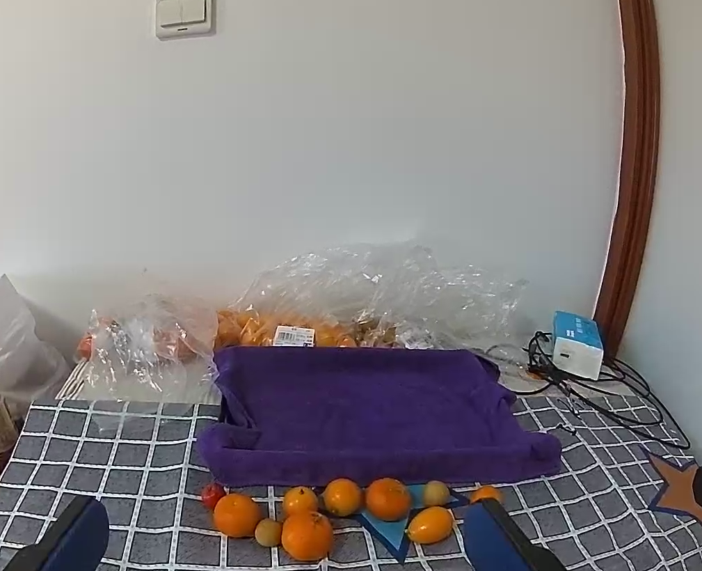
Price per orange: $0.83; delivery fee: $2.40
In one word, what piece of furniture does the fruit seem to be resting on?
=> Table
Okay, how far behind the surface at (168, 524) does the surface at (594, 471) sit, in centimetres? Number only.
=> 12.2
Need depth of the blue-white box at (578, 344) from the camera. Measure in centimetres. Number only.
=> 61.6
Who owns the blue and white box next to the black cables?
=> Can't tell from the photo
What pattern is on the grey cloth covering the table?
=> A grid of white lines
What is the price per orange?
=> $0.83 per orange
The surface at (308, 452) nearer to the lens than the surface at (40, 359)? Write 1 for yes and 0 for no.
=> 1
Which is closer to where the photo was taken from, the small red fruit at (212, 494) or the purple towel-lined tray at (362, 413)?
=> small red fruit
